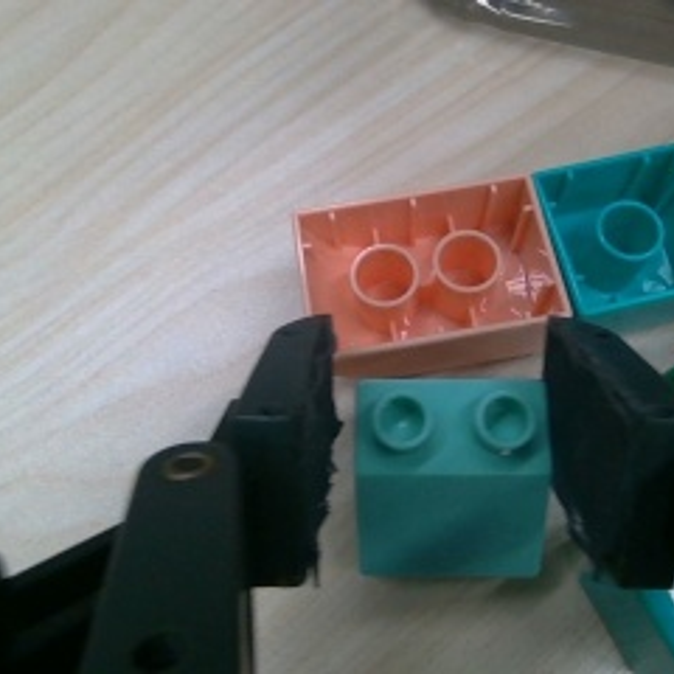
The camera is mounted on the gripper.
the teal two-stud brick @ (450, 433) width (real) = 0.027 m
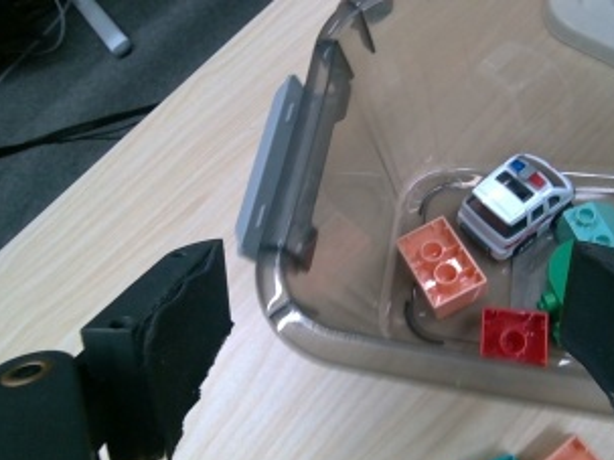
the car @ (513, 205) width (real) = 0.057 m
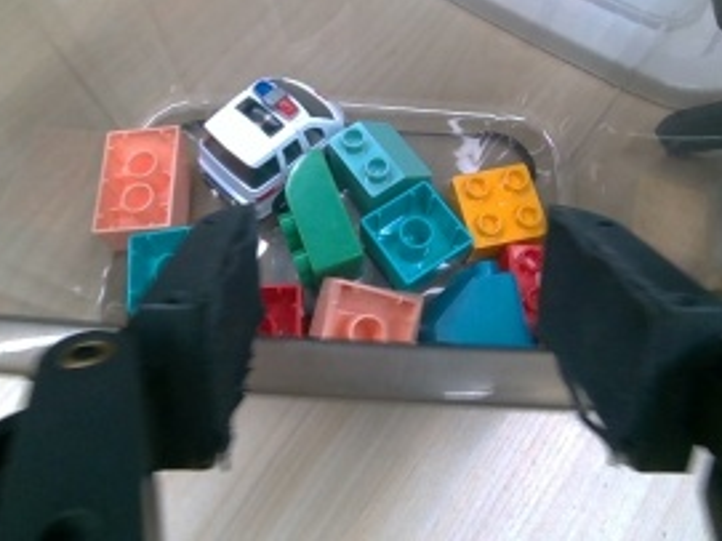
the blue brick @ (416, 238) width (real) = 0.035 m
